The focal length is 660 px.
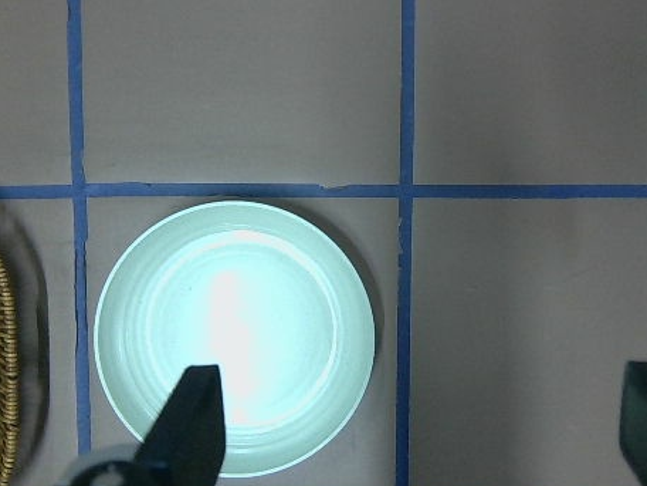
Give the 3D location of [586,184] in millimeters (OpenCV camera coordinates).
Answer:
(194, -43, 476)

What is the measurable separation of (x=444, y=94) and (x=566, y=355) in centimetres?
21.5

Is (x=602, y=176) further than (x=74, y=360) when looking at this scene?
No

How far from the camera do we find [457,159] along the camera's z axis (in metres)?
0.479

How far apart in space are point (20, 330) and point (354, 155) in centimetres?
27.8

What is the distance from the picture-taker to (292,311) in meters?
0.490

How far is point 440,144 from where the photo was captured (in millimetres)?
479

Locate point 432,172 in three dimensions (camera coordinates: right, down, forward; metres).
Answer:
(0.080, -0.052, 0.481)

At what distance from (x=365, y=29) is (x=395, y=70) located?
3.6 cm

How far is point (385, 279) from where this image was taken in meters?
0.491

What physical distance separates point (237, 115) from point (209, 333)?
0.160m

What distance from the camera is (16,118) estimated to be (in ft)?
1.624

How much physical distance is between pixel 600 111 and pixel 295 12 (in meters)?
0.233

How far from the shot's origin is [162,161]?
492 millimetres

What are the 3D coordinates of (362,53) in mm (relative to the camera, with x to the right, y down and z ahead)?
(28, -137, 476)

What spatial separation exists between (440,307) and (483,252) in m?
0.052

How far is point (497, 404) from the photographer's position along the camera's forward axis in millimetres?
497

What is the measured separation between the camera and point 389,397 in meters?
0.500

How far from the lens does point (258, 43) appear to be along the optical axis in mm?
479
